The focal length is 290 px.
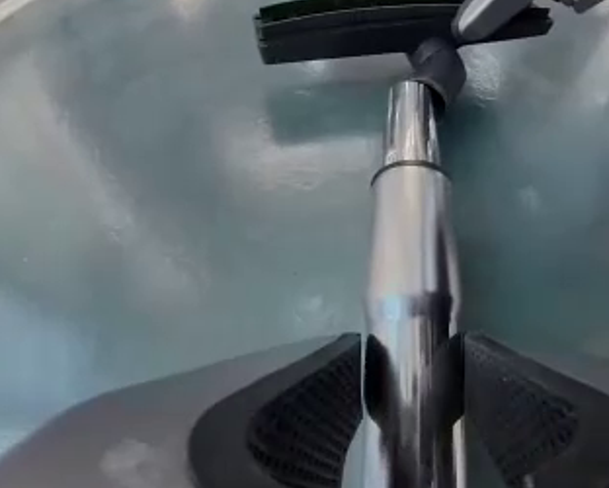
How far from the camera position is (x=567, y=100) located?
20.2 cm

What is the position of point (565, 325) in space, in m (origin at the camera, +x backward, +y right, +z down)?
(-0.122, 0.138, 0.053)

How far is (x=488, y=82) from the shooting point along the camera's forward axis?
21.6 cm

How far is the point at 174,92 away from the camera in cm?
22.3

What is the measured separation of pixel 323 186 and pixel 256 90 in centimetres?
10.6

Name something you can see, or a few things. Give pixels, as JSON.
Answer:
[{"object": "tube", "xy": [414, 241]}]

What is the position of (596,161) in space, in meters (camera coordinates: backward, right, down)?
(-0.166, 0.249, -0.066)

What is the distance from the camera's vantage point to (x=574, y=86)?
0.210 meters

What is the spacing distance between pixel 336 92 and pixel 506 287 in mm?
187

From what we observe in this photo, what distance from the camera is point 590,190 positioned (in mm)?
155

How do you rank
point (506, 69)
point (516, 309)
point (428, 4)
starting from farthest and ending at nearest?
point (506, 69), point (428, 4), point (516, 309)

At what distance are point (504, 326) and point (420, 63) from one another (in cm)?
18.4

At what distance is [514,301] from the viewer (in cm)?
13.3

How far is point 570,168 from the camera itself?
0.541ft

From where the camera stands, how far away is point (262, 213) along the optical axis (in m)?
0.169

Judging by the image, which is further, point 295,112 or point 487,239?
point 295,112

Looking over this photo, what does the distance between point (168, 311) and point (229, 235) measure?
49mm

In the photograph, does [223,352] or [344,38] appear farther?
[344,38]
